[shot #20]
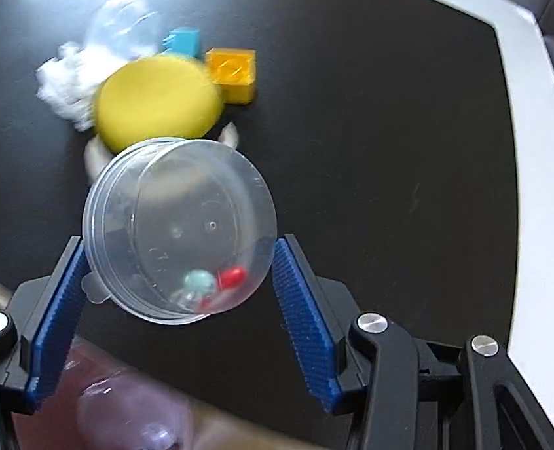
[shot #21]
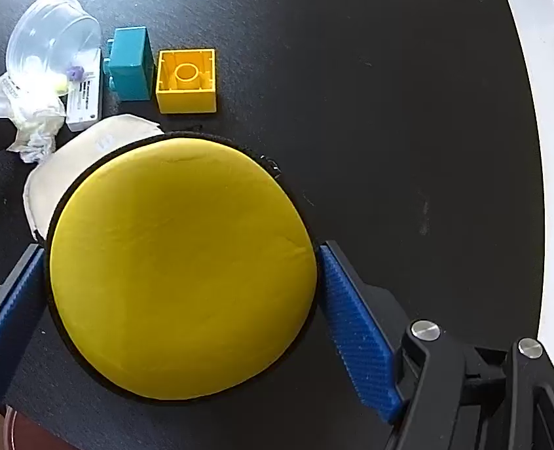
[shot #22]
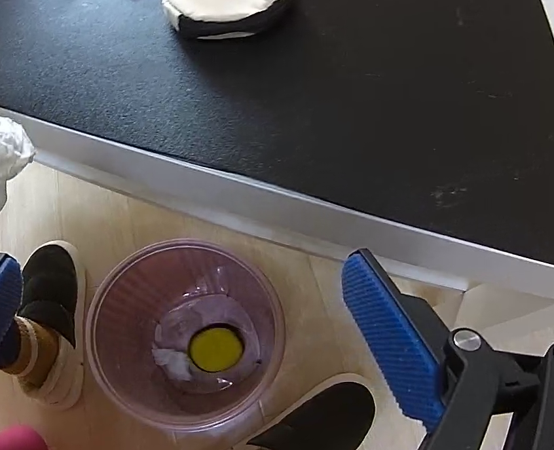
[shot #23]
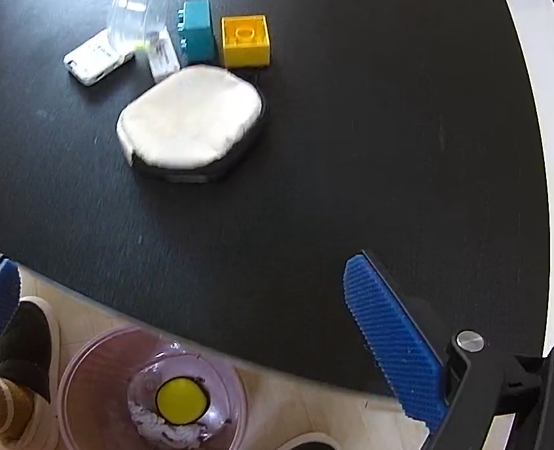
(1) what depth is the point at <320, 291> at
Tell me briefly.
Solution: About 0.210 meters from the camera.
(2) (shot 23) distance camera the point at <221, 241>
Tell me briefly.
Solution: I'd estimate 0.217 meters.
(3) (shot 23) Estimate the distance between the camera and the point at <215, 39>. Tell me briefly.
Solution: That's 0.267 meters.
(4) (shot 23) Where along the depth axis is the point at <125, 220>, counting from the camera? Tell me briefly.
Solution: 0.217 meters, roughly.
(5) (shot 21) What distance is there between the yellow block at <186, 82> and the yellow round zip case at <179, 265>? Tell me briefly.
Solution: Somewhere around 0.135 meters.
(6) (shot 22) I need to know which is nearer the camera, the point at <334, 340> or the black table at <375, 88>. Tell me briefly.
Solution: The black table at <375, 88>, I think.
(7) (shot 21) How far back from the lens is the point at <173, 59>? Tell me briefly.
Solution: Approximately 0.204 meters.
